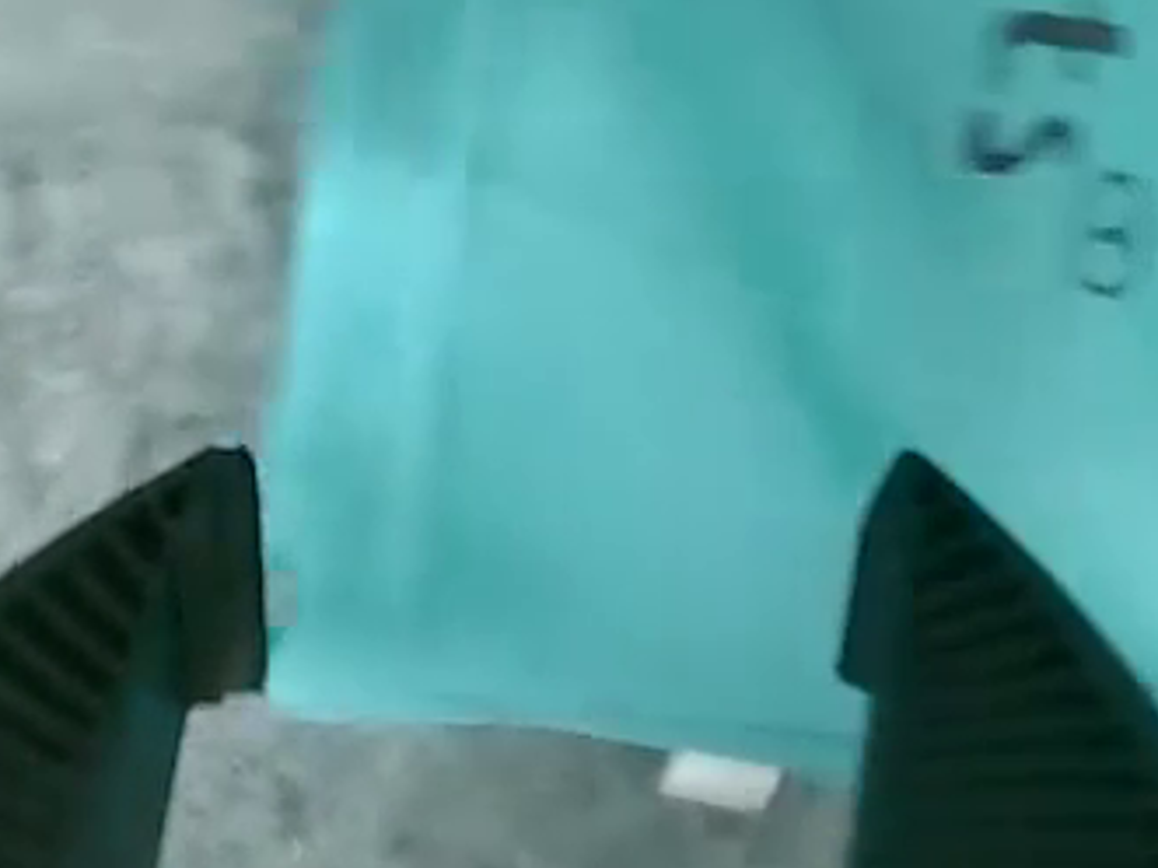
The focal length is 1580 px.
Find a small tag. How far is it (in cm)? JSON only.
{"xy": [722, 785], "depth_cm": 20.4}
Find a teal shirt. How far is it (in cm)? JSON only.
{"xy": [809, 26], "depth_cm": 15.6}
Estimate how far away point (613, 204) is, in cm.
16.4
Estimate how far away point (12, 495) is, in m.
0.18
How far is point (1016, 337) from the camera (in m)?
0.16
